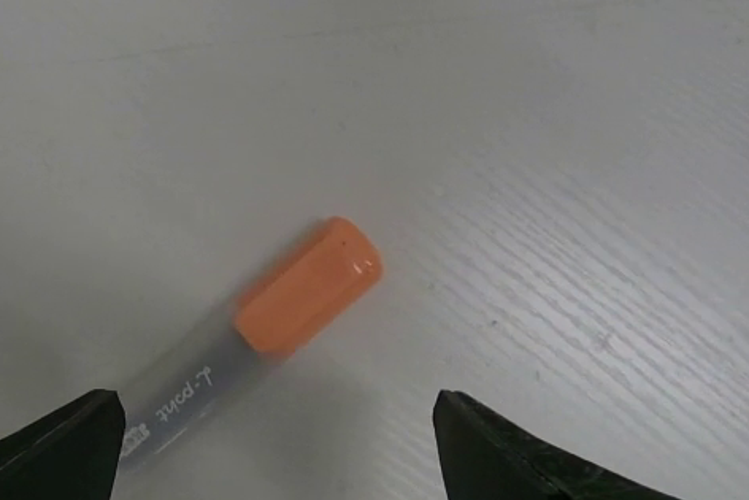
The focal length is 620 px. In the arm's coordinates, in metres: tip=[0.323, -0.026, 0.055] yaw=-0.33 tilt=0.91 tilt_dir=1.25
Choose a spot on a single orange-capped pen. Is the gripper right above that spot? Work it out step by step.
Single orange-capped pen: at (264, 327)
Going straight down, the gripper lands at: (284, 390)
Gap right in the image ≈ -0.005 m
Gap up in the image ≈ 0.018 m
Image right, in the arm's axes = (cos(yaw), sin(yaw)) = (cos(-0.33), sin(-0.33)) = (0.946, -0.324)
Image up, in the arm's axes = (-sin(yaw), cos(yaw)) = (0.324, 0.946)
Move = gap right × image right + gap up × image up = -0.005 × (0.946, -0.324) + 0.018 × (0.324, 0.946) = (0.001, 0.019) m
Target = tip + move = (0.323, -0.026) + (0.001, 0.019) = (0.324, -0.007) m
Distance to move = √(0.001² + 0.019²) = 0.019 m
Lined up (within 0.02 m)? 0.019 < 0.02, so yes
